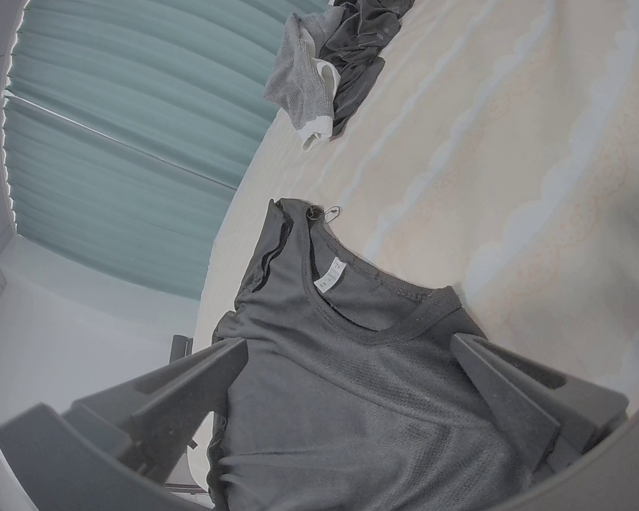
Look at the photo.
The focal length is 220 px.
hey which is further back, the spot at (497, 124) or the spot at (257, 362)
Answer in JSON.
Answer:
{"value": "spot at (257, 362)"}
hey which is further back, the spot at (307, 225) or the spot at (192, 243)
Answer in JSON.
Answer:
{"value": "spot at (192, 243)"}
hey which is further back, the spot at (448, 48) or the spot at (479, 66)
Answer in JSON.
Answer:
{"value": "spot at (448, 48)"}
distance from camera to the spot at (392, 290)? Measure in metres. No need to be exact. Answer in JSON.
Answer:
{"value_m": 0.14}
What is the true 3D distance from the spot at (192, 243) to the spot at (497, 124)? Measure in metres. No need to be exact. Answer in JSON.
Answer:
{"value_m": 2.31}
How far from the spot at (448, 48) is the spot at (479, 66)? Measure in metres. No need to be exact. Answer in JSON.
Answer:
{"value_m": 0.06}
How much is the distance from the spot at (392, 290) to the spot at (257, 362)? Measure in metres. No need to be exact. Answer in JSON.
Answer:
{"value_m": 0.24}
